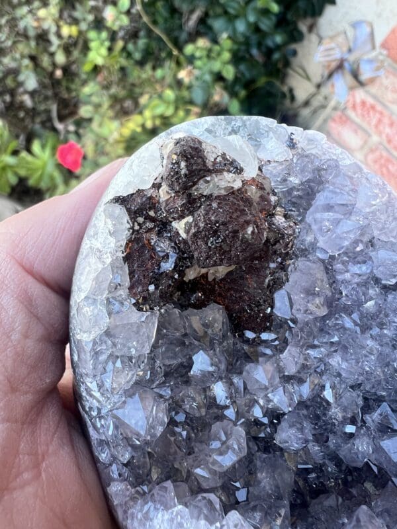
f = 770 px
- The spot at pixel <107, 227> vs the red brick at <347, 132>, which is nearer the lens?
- The spot at pixel <107, 227>, I think.
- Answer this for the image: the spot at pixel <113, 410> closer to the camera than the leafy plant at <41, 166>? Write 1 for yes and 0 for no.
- 1
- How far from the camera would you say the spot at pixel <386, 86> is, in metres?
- Approximately 1.957 metres.
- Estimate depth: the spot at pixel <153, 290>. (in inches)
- Roughly 41.1 inches.
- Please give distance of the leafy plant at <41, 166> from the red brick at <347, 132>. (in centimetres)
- roughly 85.6 centimetres
